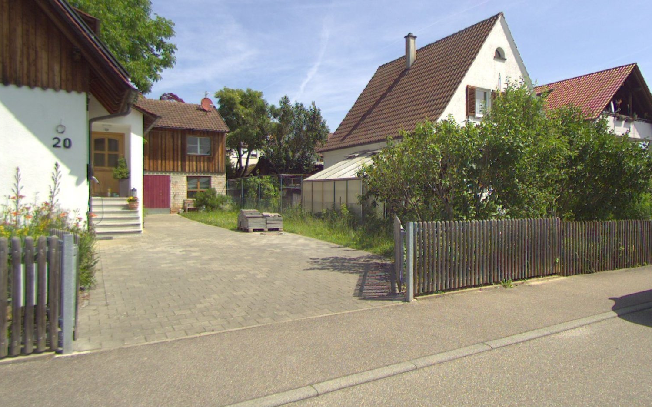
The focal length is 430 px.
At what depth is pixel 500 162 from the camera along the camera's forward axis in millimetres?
8680

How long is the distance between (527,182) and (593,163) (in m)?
2.96

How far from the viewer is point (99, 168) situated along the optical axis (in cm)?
1452

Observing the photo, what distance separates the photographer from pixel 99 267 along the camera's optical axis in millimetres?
7991

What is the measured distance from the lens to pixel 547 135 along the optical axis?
9.21m

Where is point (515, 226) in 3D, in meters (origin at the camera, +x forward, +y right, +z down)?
(7.23, 3.28, 0.38)

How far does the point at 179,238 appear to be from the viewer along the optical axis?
1178 centimetres

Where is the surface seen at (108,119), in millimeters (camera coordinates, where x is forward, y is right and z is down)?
(14031, -6895, -2564)

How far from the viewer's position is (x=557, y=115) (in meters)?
10.3

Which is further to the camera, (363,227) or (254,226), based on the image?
(254,226)

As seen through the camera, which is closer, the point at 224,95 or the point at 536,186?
the point at 536,186

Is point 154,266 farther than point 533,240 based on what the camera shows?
Yes

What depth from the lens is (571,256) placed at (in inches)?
320

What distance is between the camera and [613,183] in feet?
32.2

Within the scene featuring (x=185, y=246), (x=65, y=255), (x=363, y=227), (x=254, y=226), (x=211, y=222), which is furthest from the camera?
(x=211, y=222)

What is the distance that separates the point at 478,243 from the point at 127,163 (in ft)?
38.0

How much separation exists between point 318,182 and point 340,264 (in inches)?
395

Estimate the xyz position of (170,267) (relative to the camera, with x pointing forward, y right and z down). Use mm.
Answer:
(7879, -2766, 1098)

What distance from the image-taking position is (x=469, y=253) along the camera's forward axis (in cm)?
690

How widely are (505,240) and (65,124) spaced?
33.9 feet

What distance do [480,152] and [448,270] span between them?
2884 millimetres

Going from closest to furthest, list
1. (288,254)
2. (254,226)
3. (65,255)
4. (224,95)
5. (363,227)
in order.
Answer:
(65,255)
(288,254)
(363,227)
(254,226)
(224,95)

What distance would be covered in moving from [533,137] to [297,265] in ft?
21.2
